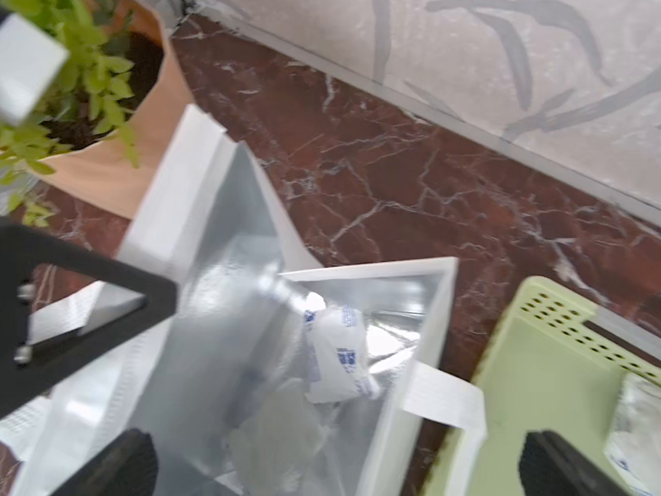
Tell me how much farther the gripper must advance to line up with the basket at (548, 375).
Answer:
24.2 cm.
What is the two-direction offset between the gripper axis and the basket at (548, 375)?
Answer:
It's 22.1 cm right and 23.1 cm down in the gripper's frame.
